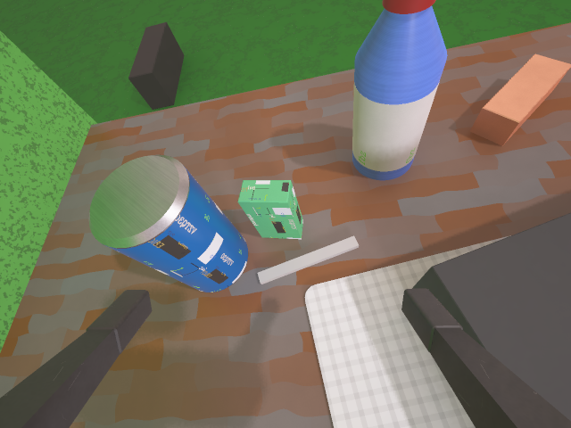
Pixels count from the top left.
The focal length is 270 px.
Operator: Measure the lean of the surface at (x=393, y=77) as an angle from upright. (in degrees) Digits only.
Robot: 29
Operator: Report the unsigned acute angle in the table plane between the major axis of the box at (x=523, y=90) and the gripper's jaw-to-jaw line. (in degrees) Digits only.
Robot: 43
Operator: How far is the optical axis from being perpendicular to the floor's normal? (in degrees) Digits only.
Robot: 60
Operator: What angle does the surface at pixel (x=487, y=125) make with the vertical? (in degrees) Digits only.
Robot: 0
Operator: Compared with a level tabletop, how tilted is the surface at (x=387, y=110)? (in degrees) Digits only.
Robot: 90
